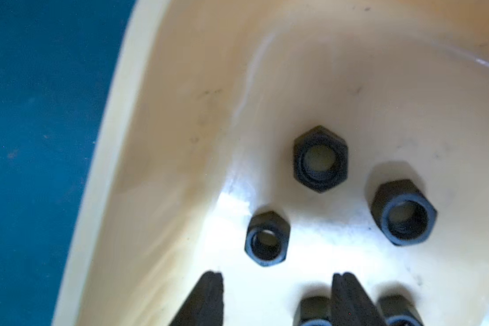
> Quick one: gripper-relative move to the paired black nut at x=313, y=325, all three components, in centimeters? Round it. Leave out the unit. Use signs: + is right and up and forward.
(2, -4, 2)
